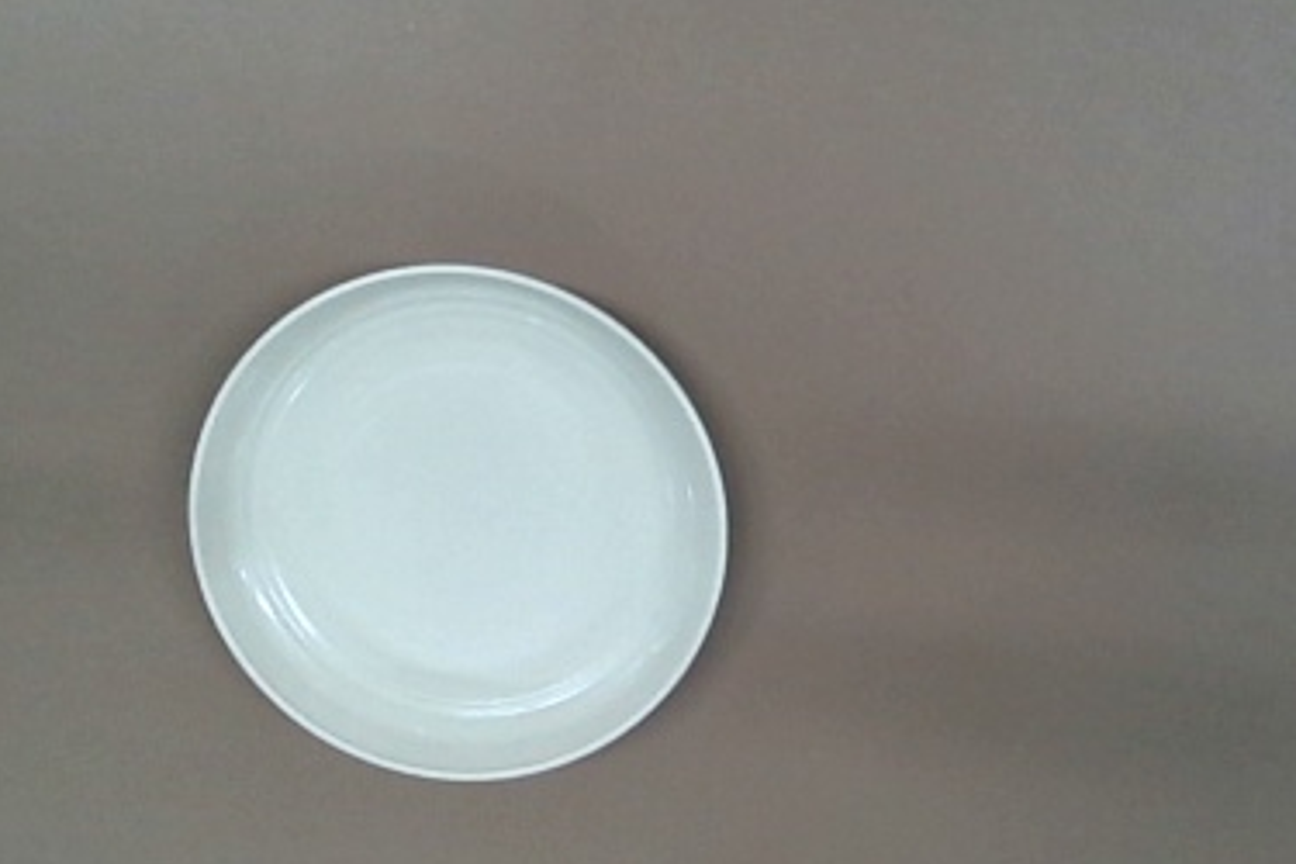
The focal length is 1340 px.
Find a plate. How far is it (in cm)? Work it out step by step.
Location: (454, 485)
Endpoints: (191, 523), (724, 523)
Size in the image = 724 - 191 = 533 px
Physical size: about 19.8 cm
Depth = focal length * physical size / size in the image = 1340 * 19.8 / 533 = 49.8 cm
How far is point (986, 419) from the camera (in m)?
0.498
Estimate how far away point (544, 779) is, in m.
0.542
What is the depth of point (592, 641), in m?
0.519
